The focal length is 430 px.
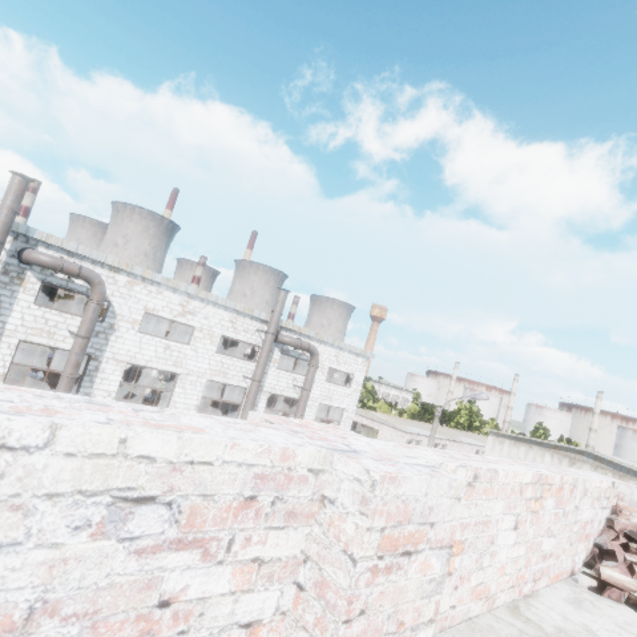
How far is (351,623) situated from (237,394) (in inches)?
1652

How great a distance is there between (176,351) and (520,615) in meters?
20.9

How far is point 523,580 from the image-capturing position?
287 cm

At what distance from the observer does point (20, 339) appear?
670 inches

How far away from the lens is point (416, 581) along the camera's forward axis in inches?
60.5

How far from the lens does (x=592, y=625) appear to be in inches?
110

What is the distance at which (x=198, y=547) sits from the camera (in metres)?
1.14

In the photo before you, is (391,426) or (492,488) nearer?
(492,488)

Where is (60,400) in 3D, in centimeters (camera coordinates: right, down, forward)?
(-64, 21, 105)

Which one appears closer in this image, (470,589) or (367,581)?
(367,581)

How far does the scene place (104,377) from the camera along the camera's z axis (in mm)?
19441

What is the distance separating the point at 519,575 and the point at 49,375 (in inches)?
1258

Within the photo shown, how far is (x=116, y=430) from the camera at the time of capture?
952mm

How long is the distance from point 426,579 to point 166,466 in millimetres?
1090

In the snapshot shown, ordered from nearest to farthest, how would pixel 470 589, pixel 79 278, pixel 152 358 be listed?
pixel 470 589, pixel 79 278, pixel 152 358

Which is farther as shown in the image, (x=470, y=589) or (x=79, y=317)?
(x=79, y=317)

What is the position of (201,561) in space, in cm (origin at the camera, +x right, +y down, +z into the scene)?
(-31, 65, 115)

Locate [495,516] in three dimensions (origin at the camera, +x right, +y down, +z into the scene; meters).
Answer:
(0.98, 1.11, 2.45)

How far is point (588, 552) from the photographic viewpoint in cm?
395

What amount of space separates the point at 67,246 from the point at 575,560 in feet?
63.8

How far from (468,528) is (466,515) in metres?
0.09

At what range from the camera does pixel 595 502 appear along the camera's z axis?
3933 millimetres

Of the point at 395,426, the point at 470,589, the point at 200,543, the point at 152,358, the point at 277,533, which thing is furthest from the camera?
the point at 395,426
